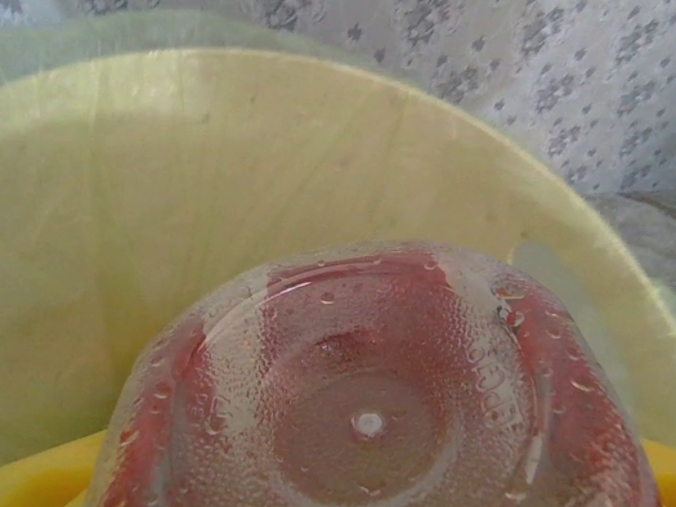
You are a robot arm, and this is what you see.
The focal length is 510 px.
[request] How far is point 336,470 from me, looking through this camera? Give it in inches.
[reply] 2.6 inches or so.
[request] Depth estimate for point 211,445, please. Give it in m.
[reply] I'd say 0.068 meters.
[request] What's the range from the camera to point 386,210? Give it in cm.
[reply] It's roughly 25.3 centimeters from the lens.
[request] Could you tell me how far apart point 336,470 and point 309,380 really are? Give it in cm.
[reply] 1.4 centimeters or so.
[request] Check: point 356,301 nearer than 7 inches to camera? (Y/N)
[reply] Y
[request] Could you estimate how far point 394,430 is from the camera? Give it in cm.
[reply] Point 394,430 sits about 7.0 centimeters away.
